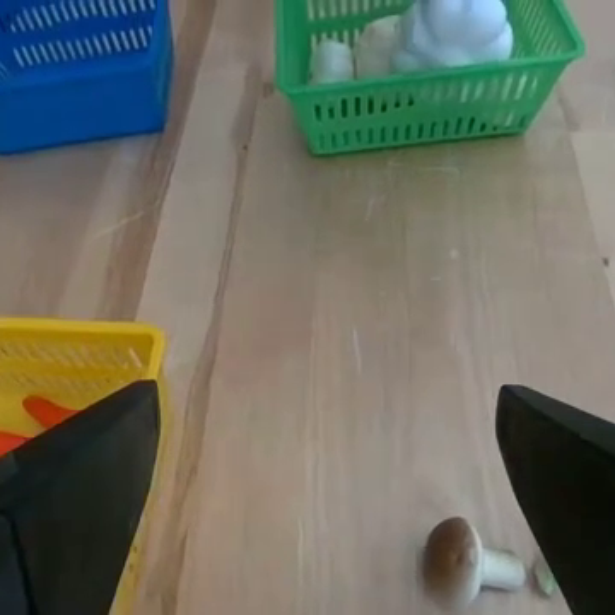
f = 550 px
The brown mushroom @ 460,556 is how far from the camera, in cm? Answer in JSON. Answer: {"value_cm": 18.9}
The brown mushroom @ 460,556 relative to the end effector axis, up/down, as seen from the wrist camera, in cm? Answer in JSON. Positive means up. Answer: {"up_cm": -9.0}
What left-right shift would put the TCP in line with the brown mushroom @ 460,556, in cm? Answer in JSON. Positive means left. Answer: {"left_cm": -5.1}
